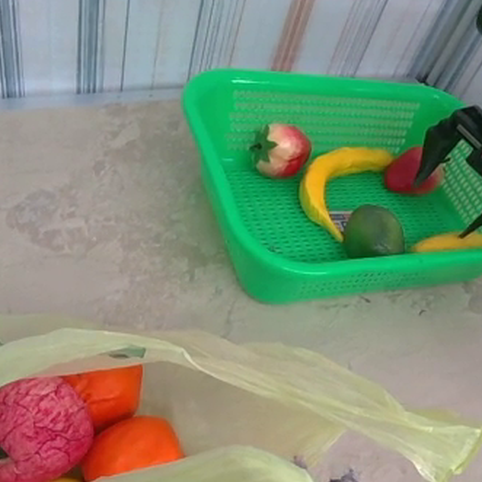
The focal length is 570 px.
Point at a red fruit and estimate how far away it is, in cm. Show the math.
Location: (280, 149)
Endpoints: (259, 130), (299, 169)
Apparent span = √((299 - 259)² + (169 - 130)²) = 56 px
Actual span ≈ 5.9 cm
Depth = focal length · actual span / apparent span = 570 · 5.9 / 56 = 60.1 cm
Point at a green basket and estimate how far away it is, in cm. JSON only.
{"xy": [232, 111], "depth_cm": 59.6}
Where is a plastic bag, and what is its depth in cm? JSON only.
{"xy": [227, 414], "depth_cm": 42.3}
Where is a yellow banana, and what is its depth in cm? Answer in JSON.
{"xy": [351, 159], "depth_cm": 66.5}
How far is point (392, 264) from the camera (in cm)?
51.6
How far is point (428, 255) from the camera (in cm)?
54.6
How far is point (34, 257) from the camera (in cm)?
49.0
